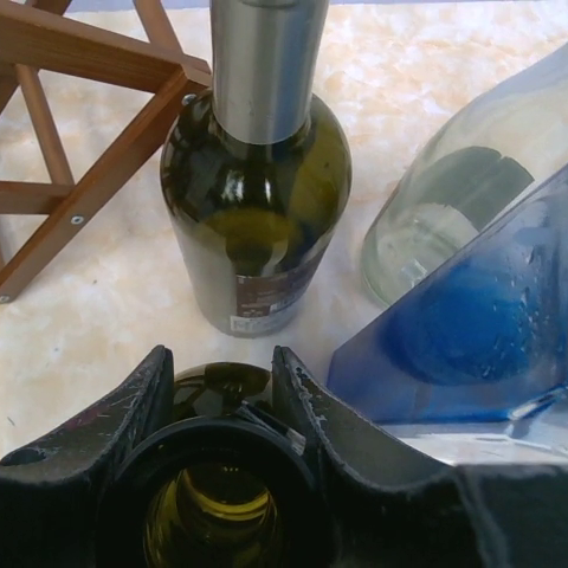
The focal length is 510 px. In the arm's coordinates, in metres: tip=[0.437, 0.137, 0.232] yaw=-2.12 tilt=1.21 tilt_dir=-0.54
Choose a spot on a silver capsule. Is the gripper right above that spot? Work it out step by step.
Silver capsule: at (266, 73)
Spot straight below the gripper: (236, 420)
Gap right in the picture ≈ 0.010 m
Gap up in the picture ≈ 0.061 m
Picture right, in the arm's axes = (cos(yaw), sin(yaw)) = (cos(-2.12), sin(-2.12)) = (-0.522, -0.853)
Picture up, in the arm's axes = (-sin(yaw), cos(yaw)) = (0.853, -0.522)
Move = gap right × picture right + gap up × picture up = 0.010 × (-0.522, -0.853) + 0.061 × (0.853, -0.522) = (0.047, -0.040) m
Target = tip + move = (0.437, 0.137) + (0.047, -0.040) = (0.484, 0.097) m
Length of the move = √(0.047² + (-0.040)²) = 0.062 m
Lined up (within 0.02 m)? 0.062 ≥ 0.02, so no
